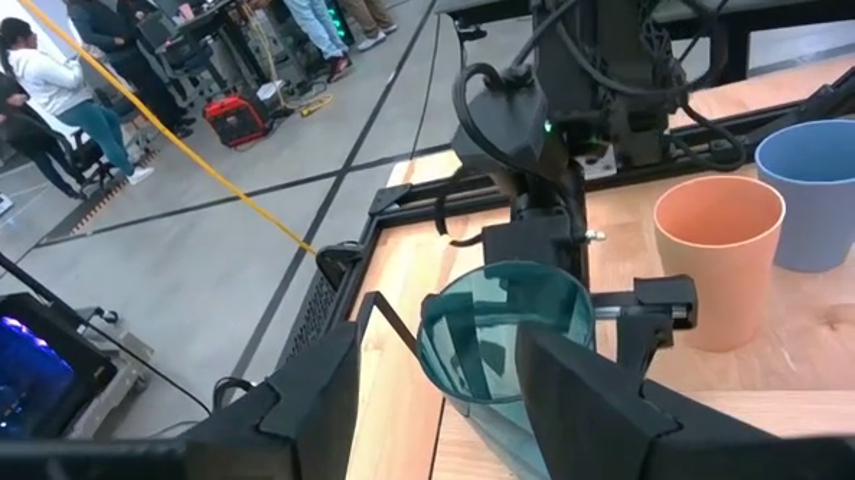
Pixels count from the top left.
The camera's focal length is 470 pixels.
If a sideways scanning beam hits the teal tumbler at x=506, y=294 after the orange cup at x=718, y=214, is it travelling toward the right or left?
left
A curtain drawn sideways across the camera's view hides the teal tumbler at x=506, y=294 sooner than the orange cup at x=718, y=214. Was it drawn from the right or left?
left
